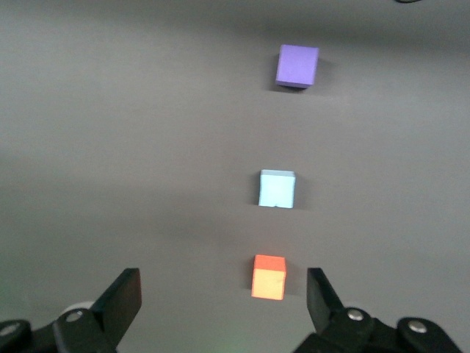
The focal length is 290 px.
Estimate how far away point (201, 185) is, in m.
0.604
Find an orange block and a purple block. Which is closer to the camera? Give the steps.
Orange block: at (269, 272), depth ≈ 56.2 cm
Purple block: at (297, 60), depth ≈ 48.5 cm
Comparison: 48.5 < 56.2
Answer: purple block
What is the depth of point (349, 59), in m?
0.528
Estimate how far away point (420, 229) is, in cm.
57.2
